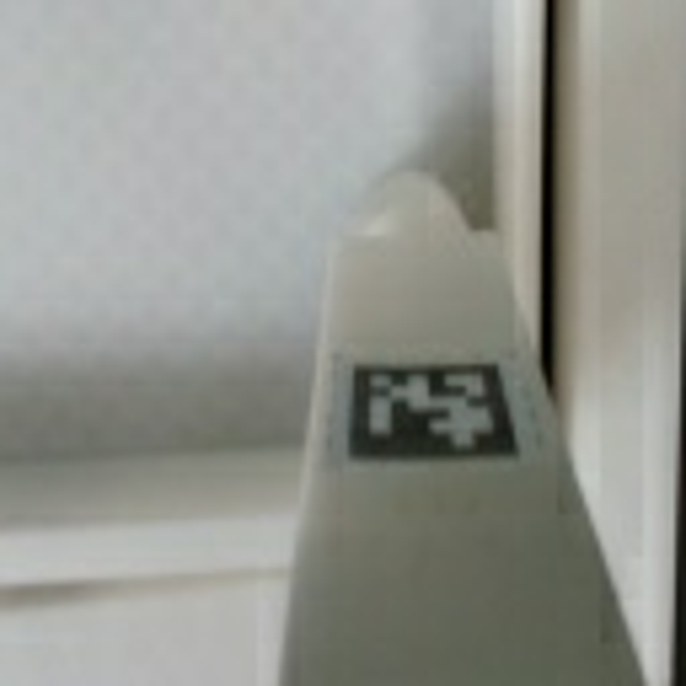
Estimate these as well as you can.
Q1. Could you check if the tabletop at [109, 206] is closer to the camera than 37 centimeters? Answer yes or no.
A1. yes

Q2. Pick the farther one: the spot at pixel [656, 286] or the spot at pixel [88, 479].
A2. the spot at pixel [88, 479]

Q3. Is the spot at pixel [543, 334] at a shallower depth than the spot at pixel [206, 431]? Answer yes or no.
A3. yes

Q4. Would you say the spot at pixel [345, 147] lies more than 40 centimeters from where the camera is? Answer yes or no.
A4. no

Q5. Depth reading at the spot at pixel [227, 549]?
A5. approximately 18.0 centimeters

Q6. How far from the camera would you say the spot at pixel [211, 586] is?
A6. approximately 18.2 centimeters

